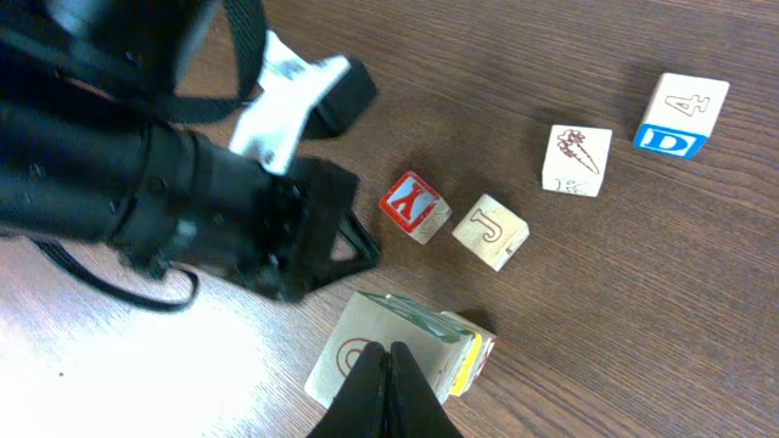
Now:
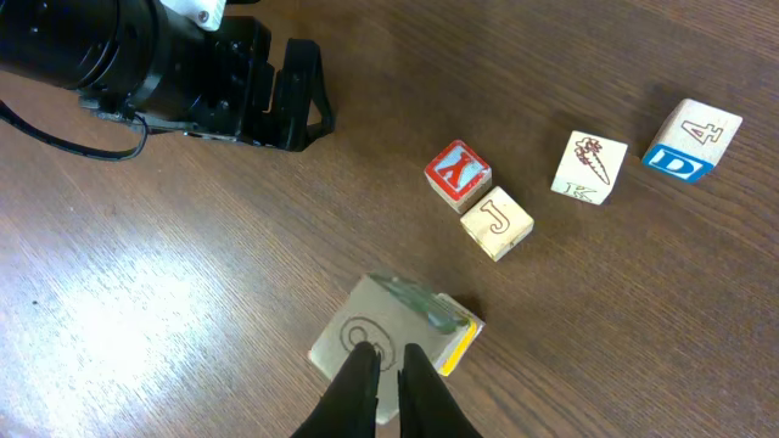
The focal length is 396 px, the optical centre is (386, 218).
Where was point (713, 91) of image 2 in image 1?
[695, 61]
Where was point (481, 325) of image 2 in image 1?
[490, 337]
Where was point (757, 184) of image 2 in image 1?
[762, 148]
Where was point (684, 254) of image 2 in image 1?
[696, 235]
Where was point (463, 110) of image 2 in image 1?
[443, 123]
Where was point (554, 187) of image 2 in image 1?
[545, 186]
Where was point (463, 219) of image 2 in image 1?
[455, 232]
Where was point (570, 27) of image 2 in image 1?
[537, 24]
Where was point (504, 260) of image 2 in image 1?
[506, 269]
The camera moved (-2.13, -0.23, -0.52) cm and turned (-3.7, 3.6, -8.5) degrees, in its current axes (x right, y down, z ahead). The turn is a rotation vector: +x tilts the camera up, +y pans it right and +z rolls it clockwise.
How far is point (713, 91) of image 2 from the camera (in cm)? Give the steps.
Match in image 1: (695, 61)
Lens distortion: small
With the camera's turn undone = (695, 61) rotated by (3.7, -3.6, 8.5) degrees = (684, 84)
Shift in x = 684 − 713 = -29 px
Pixels from centre = 684 − 386 = 298 px
Depth = (focal length × move right − pixels from centre × move ahead) / shift = (396 × (-2.13) − 298 × (-0.52)) / (-29) = (-843.48 − (-154.96)) / (-29) = -688.52 / (-29) = 23.7 cm
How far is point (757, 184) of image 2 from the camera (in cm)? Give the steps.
Match in image 1: (762, 148)
Lens distortion: small
With the camera's turn undone = (762, 148) rotated by (3.7, -3.6, 8.5) degrees = (728, 178)
Shift in x = 728 − 757 = -29 px
Pixels from centre = 728 − 386 = 342 px
Depth = (focal length × move right − pixels from centre × move ahead) / shift = (396 × (-2.13) − 342 × (-0.52)) / (-29) = (-843.48 − (-177.84)) / (-29) = -665.64 / (-29) = 23.0 cm
